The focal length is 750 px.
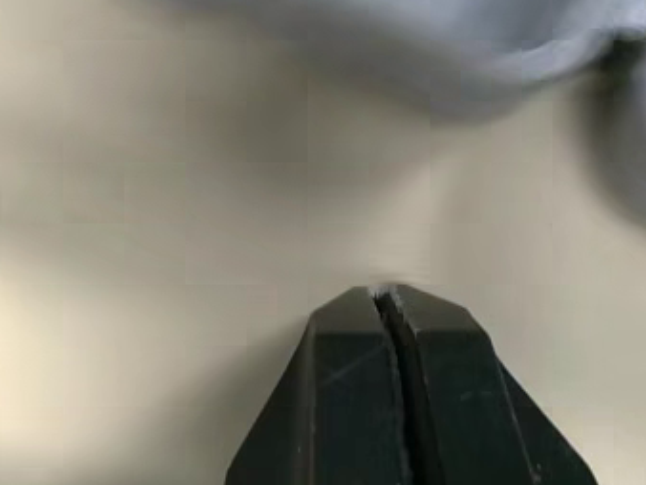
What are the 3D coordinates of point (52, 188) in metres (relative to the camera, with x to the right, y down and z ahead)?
(-0.036, -0.007, 0.099)

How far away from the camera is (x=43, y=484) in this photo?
0.09 meters

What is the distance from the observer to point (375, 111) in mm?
110

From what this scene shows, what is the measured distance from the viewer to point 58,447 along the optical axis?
0.09 meters

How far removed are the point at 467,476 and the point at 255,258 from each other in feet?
0.16

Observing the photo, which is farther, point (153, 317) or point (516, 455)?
point (153, 317)

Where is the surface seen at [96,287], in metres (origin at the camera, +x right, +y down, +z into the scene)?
(-0.029, 0.006, 0.096)

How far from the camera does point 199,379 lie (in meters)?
0.09

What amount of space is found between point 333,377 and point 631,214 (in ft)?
0.21

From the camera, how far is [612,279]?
0.11 metres

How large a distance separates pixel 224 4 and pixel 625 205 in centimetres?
6.5

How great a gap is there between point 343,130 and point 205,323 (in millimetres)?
34

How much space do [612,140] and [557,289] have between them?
0.02m

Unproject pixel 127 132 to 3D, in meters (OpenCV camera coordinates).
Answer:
(-0.027, -0.015, 0.103)

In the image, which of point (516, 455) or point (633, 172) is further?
point (633, 172)

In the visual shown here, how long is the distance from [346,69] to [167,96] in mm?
26

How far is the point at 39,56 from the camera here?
4.09 inches

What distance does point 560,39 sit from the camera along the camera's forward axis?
0.11m

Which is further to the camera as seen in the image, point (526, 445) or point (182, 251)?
point (182, 251)

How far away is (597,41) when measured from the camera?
0.11 meters

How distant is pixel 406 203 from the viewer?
0.350ft
